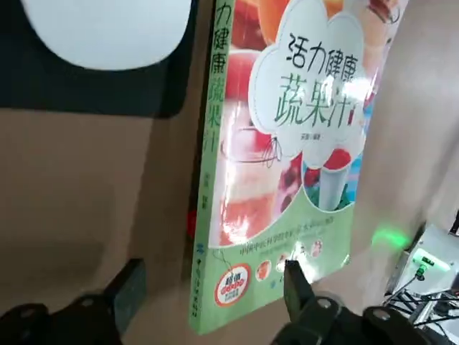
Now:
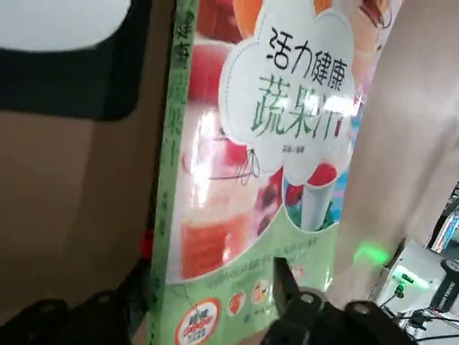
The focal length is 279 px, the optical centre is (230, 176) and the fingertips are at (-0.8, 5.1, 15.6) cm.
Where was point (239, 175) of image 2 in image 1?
[265, 159]
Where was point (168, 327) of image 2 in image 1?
[210, 285]
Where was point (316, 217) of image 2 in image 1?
[333, 198]
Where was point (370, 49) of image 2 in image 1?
[380, 43]
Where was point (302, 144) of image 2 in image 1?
[318, 132]
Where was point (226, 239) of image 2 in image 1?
[254, 214]
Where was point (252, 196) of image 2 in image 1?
[275, 178]
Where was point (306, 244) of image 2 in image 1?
[324, 222]
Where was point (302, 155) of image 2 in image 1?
[318, 142]
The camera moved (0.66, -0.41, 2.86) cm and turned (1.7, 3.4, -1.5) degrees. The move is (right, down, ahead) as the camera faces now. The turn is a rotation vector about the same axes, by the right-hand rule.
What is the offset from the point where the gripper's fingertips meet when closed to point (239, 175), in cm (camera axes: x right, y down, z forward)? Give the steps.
Match in image 1: (265, 159)
Lens distortion: small, but the parallax is too slight for a reliable depth
Depth ≈ 14.3 cm
Right of the camera = (x − centre x) × depth ÷ focal length = (239 − 230) × 14.3 ÷ 279 = 0.5 cm
Down from the camera = (y − centre y) × depth ÷ focal length = (175 − 176) × 14.3 ÷ 279 = -0.1 cm
Offset = (right, down, depth) − fingertips = (0.5, -0.1, 14.3) − (-0.8, 5.1, 15.6) = (1.3, -5.2, -1.3) cm
Between the fingers? no
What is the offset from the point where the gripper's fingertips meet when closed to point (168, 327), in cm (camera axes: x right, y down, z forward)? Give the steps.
Match in image 1: (210, 285)
Lens distortion: small
Without the rotation = (210, 285) rotated by (-1.7, -3.4, 1.5) degrees = (190, 295)
Parallax in y = 295 − 327 = -32 px
Pixels from centre = 295 − 176 = 119 px
Depth = (focal length × move down − pixels from centre × move ahead) ÷ parallax = (279 × (-0.41) − 119 × 2.86) ÷ (-32) = (-114.39 − 340.34) ÷ (-32) = -454.73 ÷ (-32) = 14.2 cm
Right of the camera = (x − centre x) × depth ÷ focal length = (168 − 230) × 14.2 ÷ 279 = -3.2 cm
Down from the camera = (y − centre y) × depth ÷ focal length = (327 − 176) × 14.2 ÷ 279 = 7.7 cm
Offset = (right, down, depth) − fingertips = (-3.2, 7.7, 14.2) − (-0.8, 5.1, 15.6) = (-2.4, 2.6, -1.4) cm
Between the fingers? no
